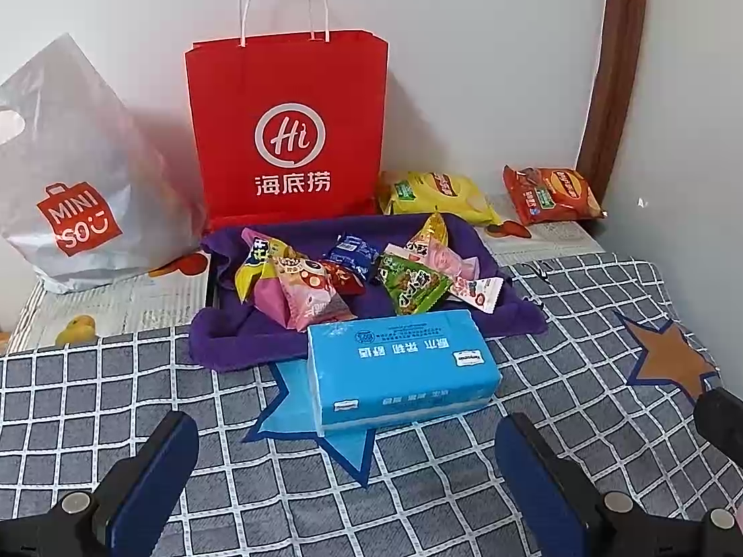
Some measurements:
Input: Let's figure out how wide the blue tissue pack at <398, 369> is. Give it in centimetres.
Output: 9.3 cm
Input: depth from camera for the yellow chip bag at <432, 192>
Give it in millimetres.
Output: 589 mm
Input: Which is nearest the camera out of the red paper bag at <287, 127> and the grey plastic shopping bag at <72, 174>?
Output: the grey plastic shopping bag
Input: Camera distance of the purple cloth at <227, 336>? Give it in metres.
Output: 0.406 m
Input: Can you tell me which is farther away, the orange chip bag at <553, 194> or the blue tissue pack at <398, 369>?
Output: the orange chip bag
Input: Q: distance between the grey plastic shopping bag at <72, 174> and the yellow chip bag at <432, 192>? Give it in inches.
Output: 19.1 in
